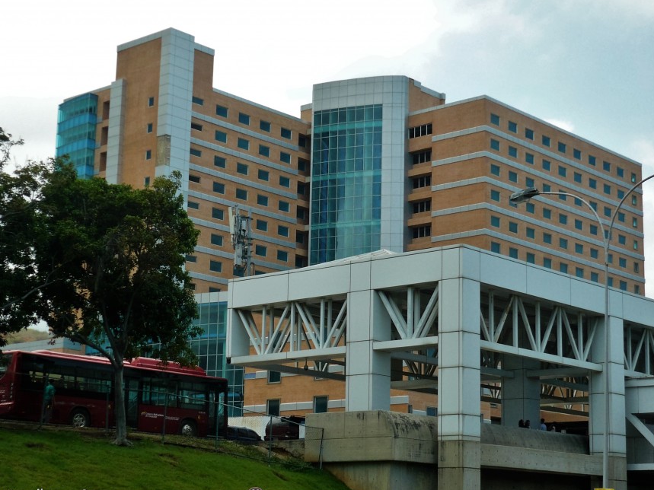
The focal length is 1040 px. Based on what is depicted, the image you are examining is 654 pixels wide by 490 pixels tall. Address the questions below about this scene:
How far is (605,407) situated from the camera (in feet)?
127

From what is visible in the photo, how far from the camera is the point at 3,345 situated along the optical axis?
3998cm

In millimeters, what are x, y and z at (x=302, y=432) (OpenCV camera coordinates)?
(-1254, 9662, 53641)

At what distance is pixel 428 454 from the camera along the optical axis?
42.0 m

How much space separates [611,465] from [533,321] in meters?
8.99

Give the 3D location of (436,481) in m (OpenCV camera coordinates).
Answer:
(4.48, 9.66, 42.57)

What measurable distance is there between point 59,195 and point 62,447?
9.69 m

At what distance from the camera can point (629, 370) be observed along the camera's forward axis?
51.9 m

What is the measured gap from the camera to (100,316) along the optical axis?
4223cm

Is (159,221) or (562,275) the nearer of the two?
(159,221)

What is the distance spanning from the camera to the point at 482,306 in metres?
50.8

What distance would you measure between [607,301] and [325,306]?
15.5 meters

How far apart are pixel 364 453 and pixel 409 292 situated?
718 centimetres

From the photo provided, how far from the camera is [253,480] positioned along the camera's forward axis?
38.0 m

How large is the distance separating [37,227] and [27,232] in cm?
66

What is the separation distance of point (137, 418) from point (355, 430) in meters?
10.2

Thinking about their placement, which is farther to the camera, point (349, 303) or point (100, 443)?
point (349, 303)

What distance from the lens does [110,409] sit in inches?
1747

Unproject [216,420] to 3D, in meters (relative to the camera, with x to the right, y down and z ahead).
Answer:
(-4.83, 7.67, 45.56)

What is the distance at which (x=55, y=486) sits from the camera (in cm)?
3138
